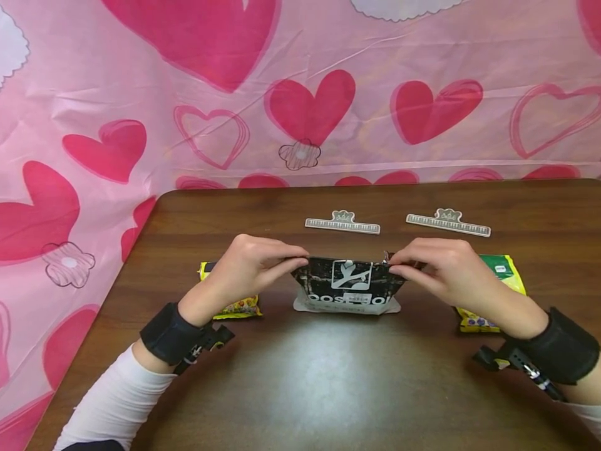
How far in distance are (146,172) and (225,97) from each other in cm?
25.4

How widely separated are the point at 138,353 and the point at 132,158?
411 millimetres

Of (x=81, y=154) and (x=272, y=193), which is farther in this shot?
(x=272, y=193)

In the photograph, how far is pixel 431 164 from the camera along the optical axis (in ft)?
2.06

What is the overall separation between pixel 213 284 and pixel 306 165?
0.38 metres

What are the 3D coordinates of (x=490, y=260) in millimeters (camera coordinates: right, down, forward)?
(322, 66, 505)

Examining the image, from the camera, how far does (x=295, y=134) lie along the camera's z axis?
1.841 ft

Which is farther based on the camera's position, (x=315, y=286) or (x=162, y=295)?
(x=162, y=295)

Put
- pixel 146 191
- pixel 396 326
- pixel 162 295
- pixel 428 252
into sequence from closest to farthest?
1. pixel 428 252
2. pixel 396 326
3. pixel 162 295
4. pixel 146 191

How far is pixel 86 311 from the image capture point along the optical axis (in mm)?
475

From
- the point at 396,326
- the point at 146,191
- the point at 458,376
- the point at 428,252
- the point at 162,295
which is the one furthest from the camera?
the point at 146,191

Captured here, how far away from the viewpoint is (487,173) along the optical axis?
65.0 centimetres

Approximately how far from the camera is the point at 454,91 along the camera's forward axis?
503mm

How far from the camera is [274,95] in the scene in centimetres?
49.6

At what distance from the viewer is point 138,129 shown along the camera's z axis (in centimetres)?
52.9

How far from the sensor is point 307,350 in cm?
44.1

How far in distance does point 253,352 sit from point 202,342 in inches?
4.75

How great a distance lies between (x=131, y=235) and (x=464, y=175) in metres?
0.73

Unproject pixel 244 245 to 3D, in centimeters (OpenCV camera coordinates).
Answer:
(-6.4, 2.5, 33.2)

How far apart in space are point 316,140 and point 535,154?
1.475 feet

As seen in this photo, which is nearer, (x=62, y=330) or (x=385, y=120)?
(x=62, y=330)

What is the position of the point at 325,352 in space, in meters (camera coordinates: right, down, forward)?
(0.037, 0.211, 0.439)

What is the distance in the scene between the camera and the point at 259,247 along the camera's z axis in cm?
33.3
